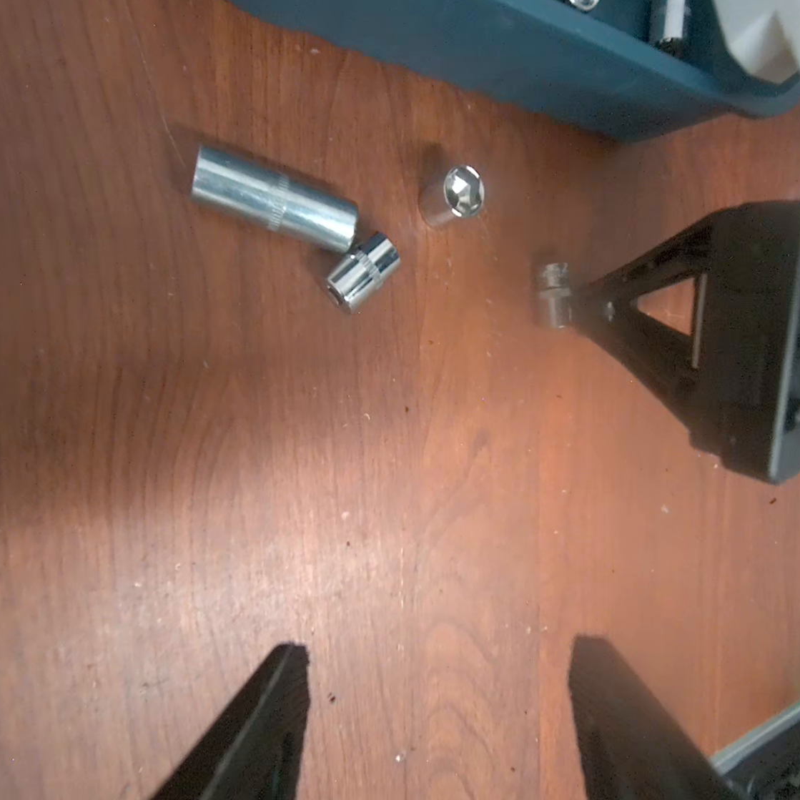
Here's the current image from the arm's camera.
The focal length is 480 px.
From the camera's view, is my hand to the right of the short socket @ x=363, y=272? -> Yes.
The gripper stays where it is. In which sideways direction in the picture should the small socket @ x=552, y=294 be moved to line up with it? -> Left.
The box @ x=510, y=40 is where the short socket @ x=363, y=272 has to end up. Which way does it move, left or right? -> Right.
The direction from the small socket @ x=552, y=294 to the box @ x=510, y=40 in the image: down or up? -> Up.
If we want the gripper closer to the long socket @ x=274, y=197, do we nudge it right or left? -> Left.
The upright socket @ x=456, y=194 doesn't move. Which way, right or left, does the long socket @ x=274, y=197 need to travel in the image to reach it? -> Right.
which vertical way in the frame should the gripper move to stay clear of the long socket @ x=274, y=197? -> Down.
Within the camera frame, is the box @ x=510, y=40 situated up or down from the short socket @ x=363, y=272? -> Up.
